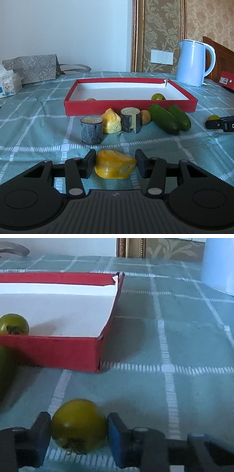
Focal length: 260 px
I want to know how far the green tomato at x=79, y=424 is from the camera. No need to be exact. 12 centimeters
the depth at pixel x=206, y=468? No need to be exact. 7 centimeters
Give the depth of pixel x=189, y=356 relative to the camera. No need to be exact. 26 centimeters
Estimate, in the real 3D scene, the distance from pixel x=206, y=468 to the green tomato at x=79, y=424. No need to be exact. 7 centimeters
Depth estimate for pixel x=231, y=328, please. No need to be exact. 32 centimeters
